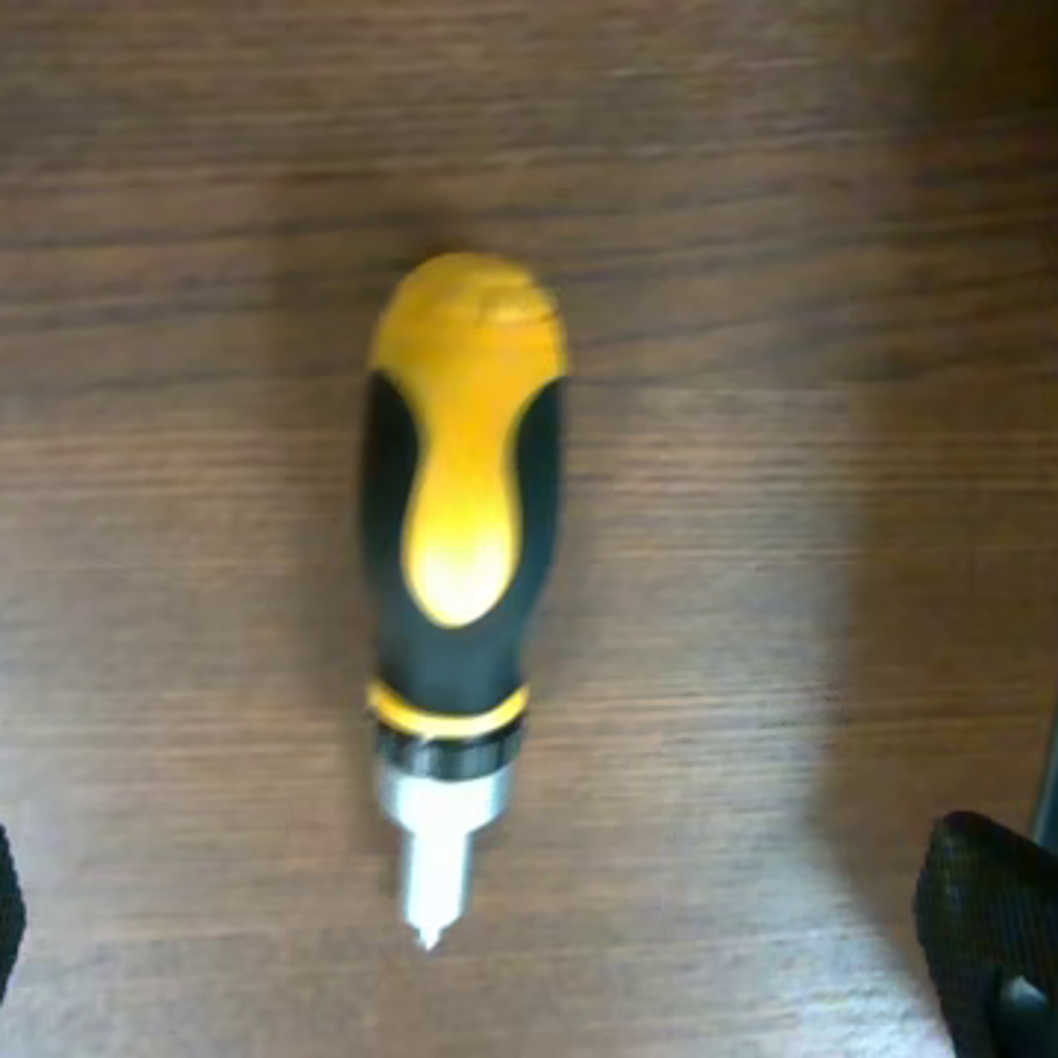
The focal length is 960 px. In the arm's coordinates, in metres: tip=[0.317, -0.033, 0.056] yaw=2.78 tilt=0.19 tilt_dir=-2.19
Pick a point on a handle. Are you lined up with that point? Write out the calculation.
Handle: pixel (468, 339)
Spot straight below the gripper: (453, 687)
Error right in the image: about 0.002 m
Error up in the image: about 0.049 m
Image right, in the arm's axes = (cos(yaw), sin(yaw)) = (cos(2.78), sin(2.78)) = (-0.935, 0.354)
Image up, in the arm's axes = (-sin(yaw), cos(yaw)) = (-0.354, -0.935)
Move = error right * image right + error up * image up = 0.002 * (-0.935, 0.354) + 0.049 * (-0.354, -0.935) = (-0.019, -0.045) m
New position = tip + move = (0.317, -0.033) + (-0.019, -0.045) = (0.298, -0.078) m
Distance to move = sqrt((-0.019)^2 + (-0.045)^2) = 0.049 m
Lined up (within 0.02 m)? 0.049 >= 0.02, so no
